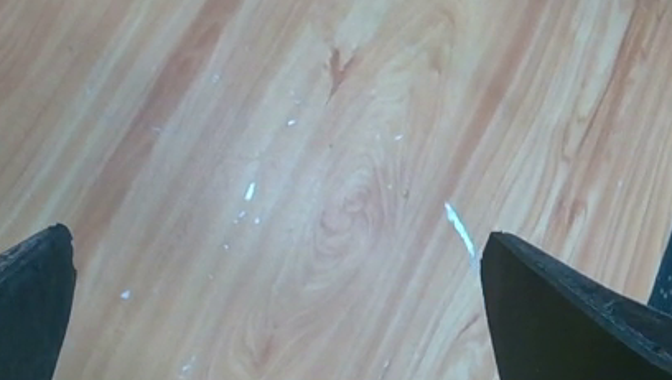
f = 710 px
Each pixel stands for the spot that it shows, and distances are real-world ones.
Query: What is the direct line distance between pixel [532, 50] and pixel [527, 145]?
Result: 5 centimetres
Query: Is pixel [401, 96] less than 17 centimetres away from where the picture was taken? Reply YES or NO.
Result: NO
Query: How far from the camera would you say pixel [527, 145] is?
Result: 37 centimetres
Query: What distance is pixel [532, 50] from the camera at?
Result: 38 centimetres
